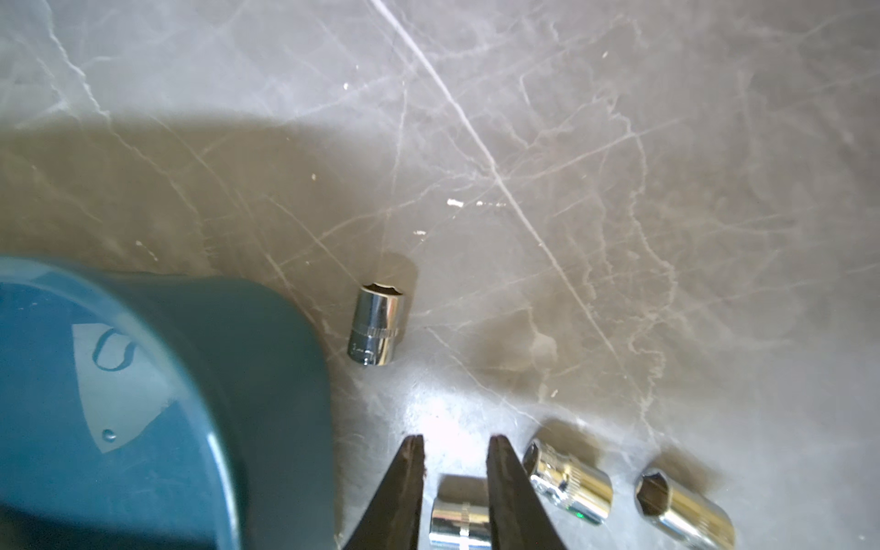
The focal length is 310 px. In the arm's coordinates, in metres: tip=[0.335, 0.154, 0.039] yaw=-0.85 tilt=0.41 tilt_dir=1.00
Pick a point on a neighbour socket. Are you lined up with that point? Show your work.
Neighbour socket: at (569, 480)
Going straight down, the gripper lands at: (456, 400)
Gap right in the picture ~ 0.041 m
Gap up in the picture ~ -0.019 m
Picture right, in the arm's axes = (cos(yaw), sin(yaw)) = (cos(-0.85), sin(-0.85)) = (0.660, -0.751)
Picture up, in the arm's axes = (-sin(yaw), cos(yaw)) = (0.751, 0.660)
Move = gap right * picture right + gap up * picture up = 0.041 * (0.660, -0.751) + (-0.019) * (0.751, 0.660) = (0.013, -0.043) m
Target = tip + move = (0.335, 0.154) + (0.013, -0.043) = (0.348, 0.111) m
Length of the move = sqrt(0.013**2 + (-0.043)**2) = 0.045 m
Lined up (within 0.02 m)? 0.045 >= 0.02, so no
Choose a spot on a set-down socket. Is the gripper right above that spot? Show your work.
Set-down socket: at (459, 519)
Going straight down, the gripper lands at: (456, 400)
Gap right in the picture ~ 0.002 m
Gap up in the picture ~ -0.043 m
Picture right, in the arm's axes = (cos(yaw), sin(yaw)) = (cos(-0.85), sin(-0.85)) = (0.660, -0.751)
Picture up, in the arm's axes = (-sin(yaw), cos(yaw)) = (0.751, 0.660)
Move = gap right * picture right + gap up * picture up = 0.002 * (0.660, -0.751) + (-0.043) * (0.751, 0.660) = (-0.031, -0.030) m
Target = tip + move = (0.335, 0.154) + (-0.031, -0.030) = (0.304, 0.124) m
Length of the move = sqrt((-0.031)**2 + (-0.030)**2) = 0.043 m
Lined up (within 0.02 m)? 0.043 >= 0.02, so no
